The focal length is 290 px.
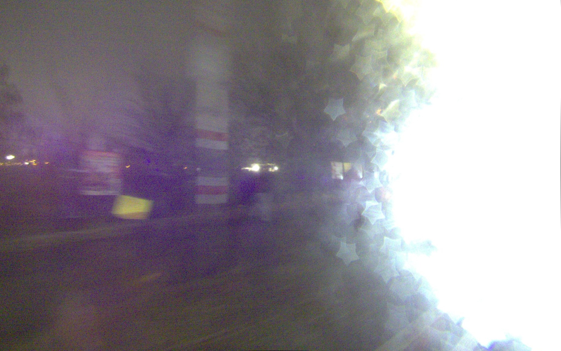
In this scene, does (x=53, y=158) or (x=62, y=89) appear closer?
(x=53, y=158)

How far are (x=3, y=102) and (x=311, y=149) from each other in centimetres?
3283

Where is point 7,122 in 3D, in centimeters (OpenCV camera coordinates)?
(-2474, -434, 2669)

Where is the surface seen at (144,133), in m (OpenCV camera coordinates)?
(-3.89, -1.10, 8.53)

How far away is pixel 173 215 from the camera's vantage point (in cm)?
850

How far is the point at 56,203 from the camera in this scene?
7.72m

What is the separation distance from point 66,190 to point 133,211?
177cm

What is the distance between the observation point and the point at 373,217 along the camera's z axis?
8.99 metres

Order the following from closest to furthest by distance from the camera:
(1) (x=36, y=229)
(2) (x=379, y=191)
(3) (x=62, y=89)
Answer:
(1) (x=36, y=229) < (3) (x=62, y=89) < (2) (x=379, y=191)

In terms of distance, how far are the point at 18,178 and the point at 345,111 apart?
463 inches

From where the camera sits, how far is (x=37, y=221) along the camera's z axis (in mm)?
7298

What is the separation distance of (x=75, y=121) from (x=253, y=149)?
23.1 feet

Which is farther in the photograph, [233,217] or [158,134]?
[158,134]

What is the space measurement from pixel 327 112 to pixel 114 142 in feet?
30.0

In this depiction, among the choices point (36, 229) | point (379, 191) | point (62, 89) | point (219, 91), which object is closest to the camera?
point (219, 91)

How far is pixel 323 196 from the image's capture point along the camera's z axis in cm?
1342

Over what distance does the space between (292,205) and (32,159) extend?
8.02 metres

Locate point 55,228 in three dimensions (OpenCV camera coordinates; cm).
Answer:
(-482, 118, 633)

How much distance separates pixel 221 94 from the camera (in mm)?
3377

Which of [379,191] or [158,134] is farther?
[379,191]

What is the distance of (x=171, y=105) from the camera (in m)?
9.84

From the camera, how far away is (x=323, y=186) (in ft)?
45.0

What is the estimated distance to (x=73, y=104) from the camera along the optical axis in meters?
9.60
